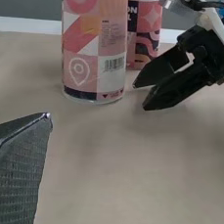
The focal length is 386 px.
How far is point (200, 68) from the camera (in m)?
0.394
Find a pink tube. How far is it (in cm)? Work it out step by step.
Pixel: (94, 28)
Opposite edges: (61, 28), (126, 29)
Size in pixels = √((126 − 61)² + (29 − 28)²) = 65 px
Actual size ≈ 6.7 cm
Depth = focal length × actual size ÷ size in pixels = 386 × 6.7 ÷ 65 = 39.8 cm
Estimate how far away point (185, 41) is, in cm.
40.3
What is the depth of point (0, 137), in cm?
7.7
